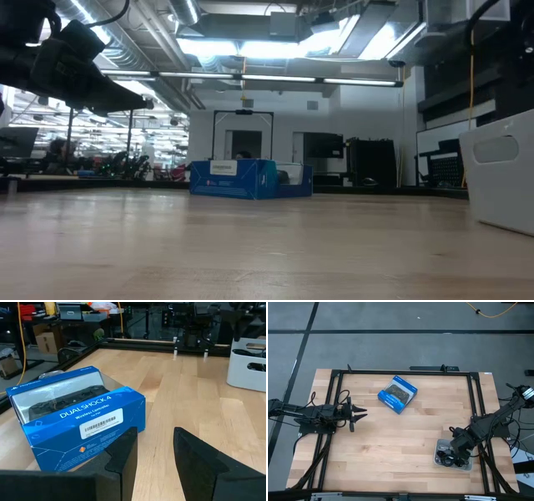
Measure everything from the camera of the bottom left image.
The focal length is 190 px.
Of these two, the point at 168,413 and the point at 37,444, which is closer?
the point at 37,444

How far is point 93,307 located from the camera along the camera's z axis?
2.129 meters

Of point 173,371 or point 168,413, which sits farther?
point 173,371

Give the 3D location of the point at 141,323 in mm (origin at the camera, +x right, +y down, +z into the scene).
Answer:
(175, -1663, 4002)

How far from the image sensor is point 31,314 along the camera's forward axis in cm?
214.6

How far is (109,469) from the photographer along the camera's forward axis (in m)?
0.061

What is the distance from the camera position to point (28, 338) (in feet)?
12.334

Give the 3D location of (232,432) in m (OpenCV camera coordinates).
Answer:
(0.173, 0.055, 0.320)

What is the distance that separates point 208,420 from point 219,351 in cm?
42.4

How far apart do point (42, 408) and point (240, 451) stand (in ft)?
1.042

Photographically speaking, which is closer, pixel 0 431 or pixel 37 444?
pixel 37 444

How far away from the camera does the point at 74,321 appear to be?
1963mm

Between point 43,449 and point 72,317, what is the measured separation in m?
2.026

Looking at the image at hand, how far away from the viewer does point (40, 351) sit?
3.648m

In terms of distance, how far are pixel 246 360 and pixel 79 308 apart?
1881mm

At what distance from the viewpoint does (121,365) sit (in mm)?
608

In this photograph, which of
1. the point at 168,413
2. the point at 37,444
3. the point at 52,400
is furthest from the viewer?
the point at 168,413

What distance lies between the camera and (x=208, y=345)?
2.289ft

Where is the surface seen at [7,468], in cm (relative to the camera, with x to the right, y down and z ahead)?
(-17.6, 9.5, 26.5)

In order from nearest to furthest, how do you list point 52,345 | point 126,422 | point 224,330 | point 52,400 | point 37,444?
point 37,444 < point 126,422 < point 52,400 < point 224,330 < point 52,345

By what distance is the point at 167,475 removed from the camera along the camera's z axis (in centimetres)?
25.0

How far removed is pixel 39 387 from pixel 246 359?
436 millimetres

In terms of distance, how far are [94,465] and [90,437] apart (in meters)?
0.204
